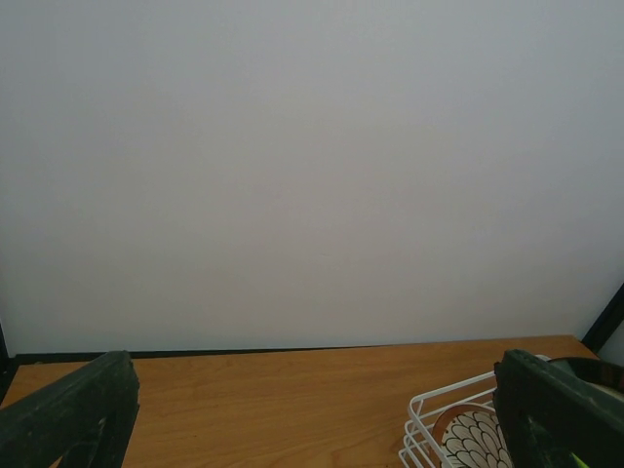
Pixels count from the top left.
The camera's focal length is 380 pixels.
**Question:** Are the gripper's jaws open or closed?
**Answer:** Open

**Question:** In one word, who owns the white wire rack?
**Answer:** Unknown

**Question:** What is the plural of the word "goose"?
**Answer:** The plural of "goose" is "geese".

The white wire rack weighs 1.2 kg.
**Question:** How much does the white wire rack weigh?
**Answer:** 1.2 kg

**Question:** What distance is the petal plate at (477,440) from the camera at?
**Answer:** It's about 17.5 inches away.

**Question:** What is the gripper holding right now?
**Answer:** The gripper isn't holding anything.

